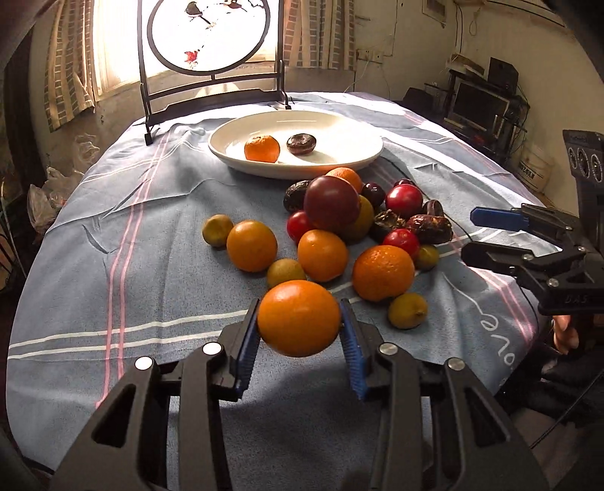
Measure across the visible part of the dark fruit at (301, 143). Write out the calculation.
Physical size ≈ 4.1 cm
Opposite edges: (286, 145), (316, 143)
Size in pixels = √((316 - 286)² + (145 - 143)²) = 30 px
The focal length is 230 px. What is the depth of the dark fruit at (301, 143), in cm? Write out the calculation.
Distance = focal length · physical size / size in pixels = 230 · 4.1 / 30 = 31.4 cm
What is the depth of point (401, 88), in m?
1.212
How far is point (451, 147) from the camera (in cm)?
42.5
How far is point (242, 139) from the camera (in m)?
0.346
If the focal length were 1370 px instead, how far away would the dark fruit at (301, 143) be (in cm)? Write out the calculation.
Distance = focal length · physical size / size in pixels = 1370 · 4.1 / 30 = 187.2 cm
